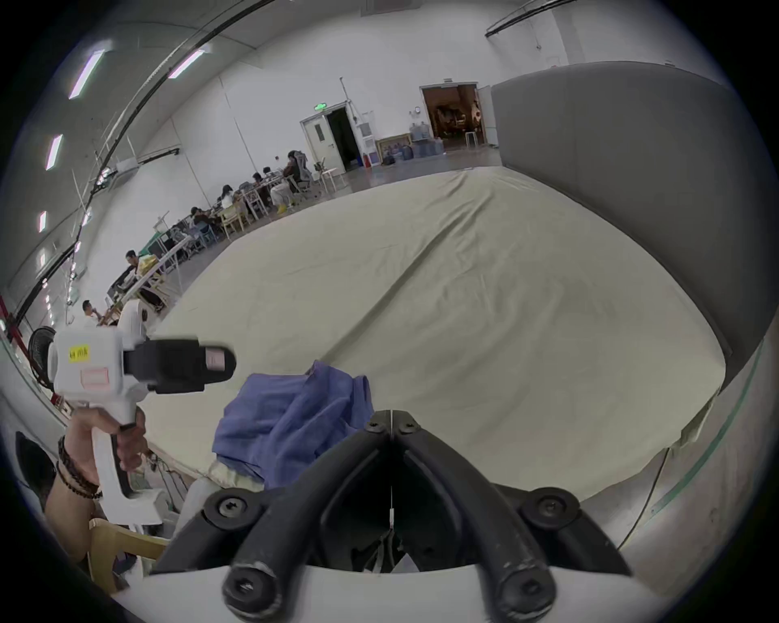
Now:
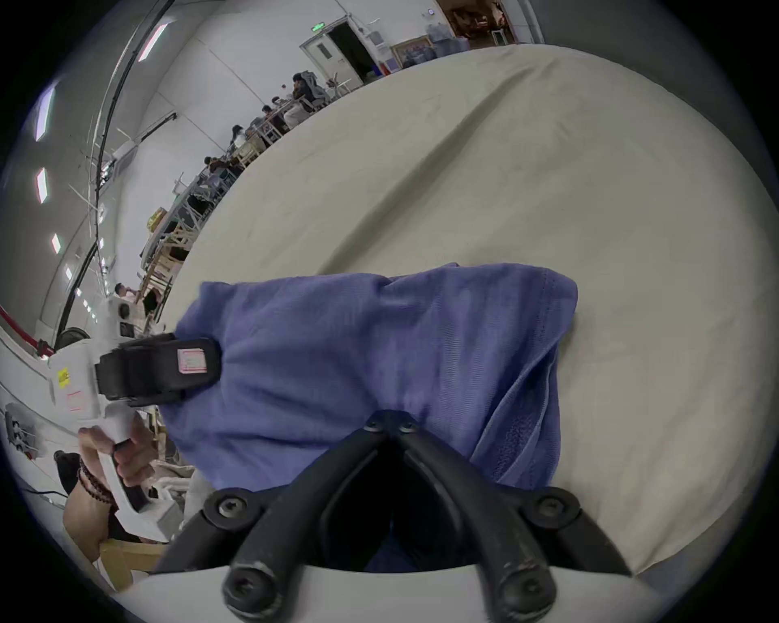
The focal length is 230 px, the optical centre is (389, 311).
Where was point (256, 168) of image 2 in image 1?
[243, 249]
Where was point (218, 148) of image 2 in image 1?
[205, 201]
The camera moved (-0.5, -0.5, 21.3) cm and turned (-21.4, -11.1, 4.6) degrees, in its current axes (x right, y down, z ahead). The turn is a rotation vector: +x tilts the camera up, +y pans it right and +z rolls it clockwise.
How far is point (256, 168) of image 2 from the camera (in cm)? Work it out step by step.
Match in image 1: (243, 249)
Lens distortion: too large to triangulate
Estimated depth ~ 94.0 cm
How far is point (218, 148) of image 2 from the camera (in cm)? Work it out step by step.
Match in image 1: (205, 201)
Lens distortion: too large to triangulate
Estimated depth ~ 516.9 cm
